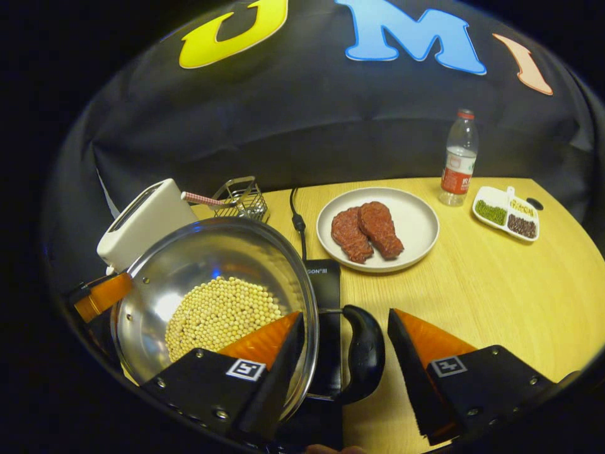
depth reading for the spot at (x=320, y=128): 39.8 cm.
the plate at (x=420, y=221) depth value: 31.8 cm.
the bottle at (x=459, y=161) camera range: 26.9 cm.
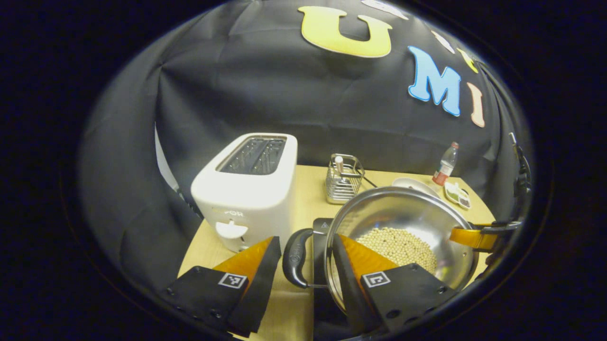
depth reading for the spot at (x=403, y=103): 40.4 cm.
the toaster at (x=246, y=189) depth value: 17.0 cm.
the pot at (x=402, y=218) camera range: 22.4 cm.
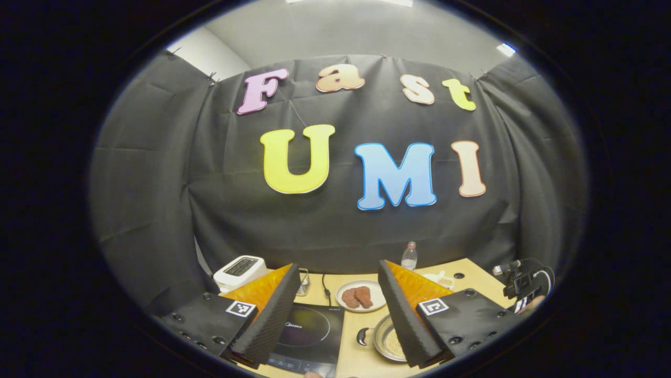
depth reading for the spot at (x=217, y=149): 73.0 cm.
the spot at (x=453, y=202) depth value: 64.9 cm.
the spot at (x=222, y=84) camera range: 74.7 cm.
